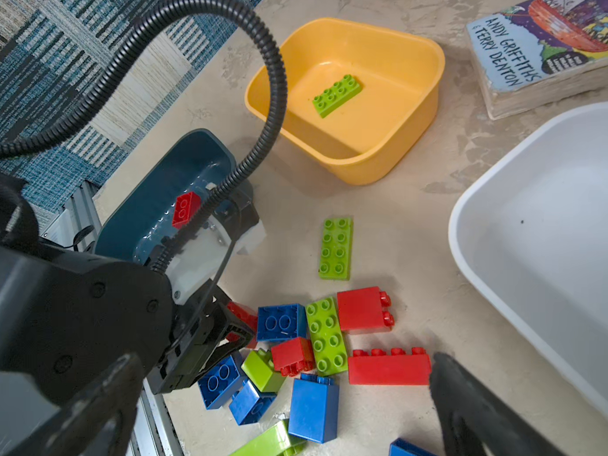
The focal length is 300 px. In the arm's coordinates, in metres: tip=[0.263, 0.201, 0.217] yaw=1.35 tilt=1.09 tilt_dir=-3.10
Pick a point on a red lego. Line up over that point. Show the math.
Red lego: pixel (363, 313)
Spot straight below the gripper: (398, 399)
Gap right in the picture: about -0.014 m
Gap up in the picture: about 0.061 m
Picture right, in the arm's axes = (cos(yaw), sin(yaw)) = (cos(1.35), sin(1.35)) = (0.219, 0.976)
Picture up, in the arm's axes = (-sin(yaw), cos(yaw)) = (-0.976, 0.219)
Move = gap right * picture right + gap up * picture up = -0.014 * (0.219, 0.976) + 0.061 * (-0.976, 0.219) = (-0.063, 0.000) m
Target = tip + move = (0.263, 0.201) + (-0.063, 0.000) = (0.200, 0.201) m
Distance to move = sqrt((-0.063)^2 + 0.000^2) = 0.063 m
Already lined up (within 0.02 m)? 0.063 >= 0.02, so no
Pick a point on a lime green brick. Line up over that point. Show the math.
Lime green brick: pixel (322, 313)
Spot straight below the gripper: (398, 399)
Gap right in the picture: about -0.059 m
Gap up in the picture: about 0.069 m
Picture right, in the arm's axes = (cos(yaw), sin(yaw)) = (cos(1.35), sin(1.35)) = (0.219, 0.976)
Picture up, in the arm's axes = (-sin(yaw), cos(yaw)) = (-0.976, 0.219)
Move = gap right * picture right + gap up * picture up = -0.059 * (0.219, 0.976) + 0.069 * (-0.976, 0.219) = (-0.080, -0.042) m
Target = tip + move = (0.263, 0.201) + (-0.080, -0.042) = (0.183, 0.159) m
Distance to move = sqrt((-0.080)^2 + (-0.042)^2) = 0.090 m
Already lined up (within 0.02 m)? 0.090 >= 0.02, so no
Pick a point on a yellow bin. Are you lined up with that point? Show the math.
Yellow bin: pixel (360, 141)
Spot straight below the gripper: (398, 399)
Gap right in the picture: about 0.005 m (as if seen from straight overhead; perspective puts the point's pixel left of the landing spot)
Gap up in the picture: about 0.267 m
Picture right, in the arm's axes = (cos(yaw), sin(yaw)) = (cos(1.35), sin(1.35)) = (0.219, 0.976)
Picture up, in the arm's axes = (-sin(yaw), cos(yaw)) = (-0.976, 0.219)
Move = gap right * picture right + gap up * picture up = 0.005 * (0.219, 0.976) + 0.267 * (-0.976, 0.219) = (-0.259, 0.063) m
Target = tip + move = (0.263, 0.201) + (-0.259, 0.063) = (0.004, 0.264) m
Distance to move = sqrt((-0.259)^2 + 0.063^2) = 0.267 m
Lined up (within 0.02 m)? 0.267 >= 0.02, so no
